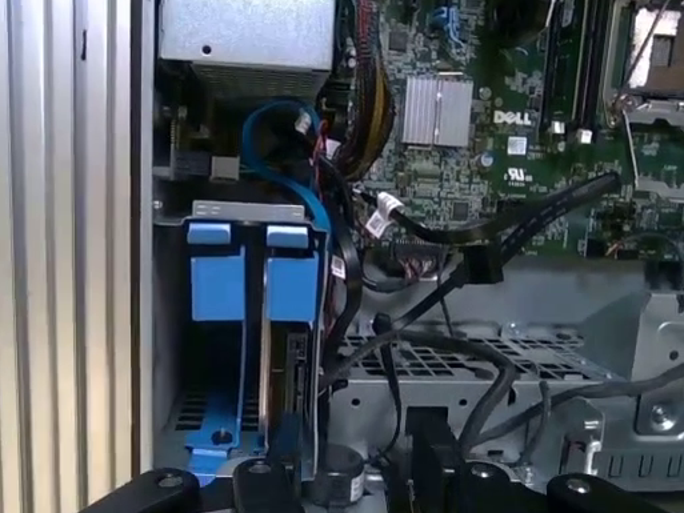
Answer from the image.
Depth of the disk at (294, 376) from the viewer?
0.224 m

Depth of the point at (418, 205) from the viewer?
0.355 m

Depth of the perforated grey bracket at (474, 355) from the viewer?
0.334 m

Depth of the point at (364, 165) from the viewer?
0.285 m

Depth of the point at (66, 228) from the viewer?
0.341 m

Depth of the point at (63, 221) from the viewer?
0.341 m

